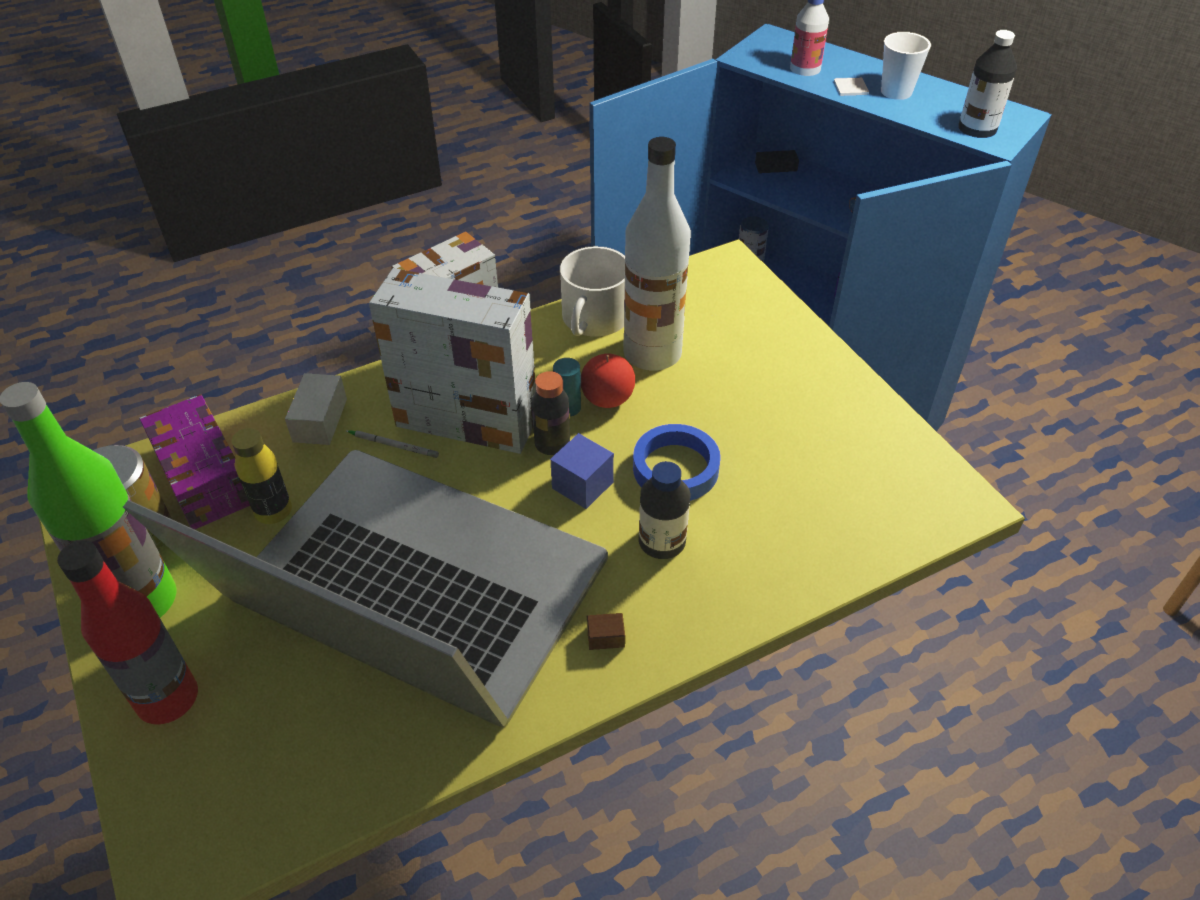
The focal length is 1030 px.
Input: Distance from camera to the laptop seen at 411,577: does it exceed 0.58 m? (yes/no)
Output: yes
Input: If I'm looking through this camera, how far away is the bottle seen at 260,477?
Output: about 1.10 m
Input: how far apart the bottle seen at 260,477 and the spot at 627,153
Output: about 1.24 m
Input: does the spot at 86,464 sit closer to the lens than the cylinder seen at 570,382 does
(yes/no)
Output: yes
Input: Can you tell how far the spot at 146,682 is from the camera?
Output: about 0.94 m
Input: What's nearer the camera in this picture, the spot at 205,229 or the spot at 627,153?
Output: the spot at 627,153
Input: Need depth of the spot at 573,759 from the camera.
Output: about 1.95 m
